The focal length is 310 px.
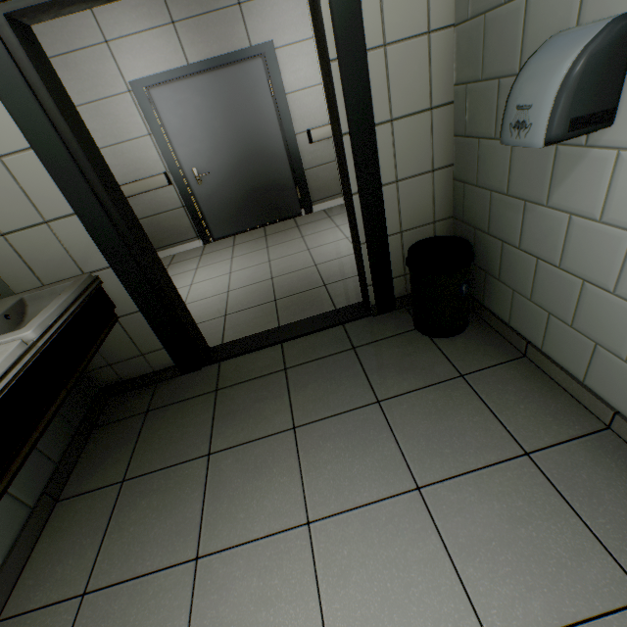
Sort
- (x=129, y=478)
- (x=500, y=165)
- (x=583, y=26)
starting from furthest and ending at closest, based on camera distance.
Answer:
1. (x=129, y=478)
2. (x=500, y=165)
3. (x=583, y=26)

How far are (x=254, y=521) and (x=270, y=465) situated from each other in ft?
0.85

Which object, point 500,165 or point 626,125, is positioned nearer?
point 626,125

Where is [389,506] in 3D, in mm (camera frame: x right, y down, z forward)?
(324, 821, 1337)

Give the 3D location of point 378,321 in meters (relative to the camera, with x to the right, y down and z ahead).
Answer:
(0.49, 0.06, 2.38)

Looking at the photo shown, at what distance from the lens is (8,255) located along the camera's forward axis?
1.79 m

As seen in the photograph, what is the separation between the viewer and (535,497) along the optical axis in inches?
48.8

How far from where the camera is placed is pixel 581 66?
930 mm

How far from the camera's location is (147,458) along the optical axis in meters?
1.84

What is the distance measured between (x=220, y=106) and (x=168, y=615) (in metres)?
4.97

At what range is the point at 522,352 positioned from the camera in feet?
5.93

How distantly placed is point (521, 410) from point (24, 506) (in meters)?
2.54

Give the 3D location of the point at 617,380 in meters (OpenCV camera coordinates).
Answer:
(1.25, 0.28, 1.29)

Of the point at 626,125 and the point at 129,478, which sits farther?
the point at 129,478

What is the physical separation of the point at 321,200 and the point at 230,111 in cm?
175

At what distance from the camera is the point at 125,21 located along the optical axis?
3629 mm

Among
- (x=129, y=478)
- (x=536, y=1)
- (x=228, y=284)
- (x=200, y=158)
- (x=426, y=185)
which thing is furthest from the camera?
(x=200, y=158)

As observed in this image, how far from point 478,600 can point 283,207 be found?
192 inches

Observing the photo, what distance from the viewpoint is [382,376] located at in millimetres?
1930

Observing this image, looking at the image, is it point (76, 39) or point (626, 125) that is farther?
point (76, 39)

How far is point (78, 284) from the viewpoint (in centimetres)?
163

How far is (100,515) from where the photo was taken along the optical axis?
162 centimetres

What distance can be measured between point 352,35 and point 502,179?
103 centimetres
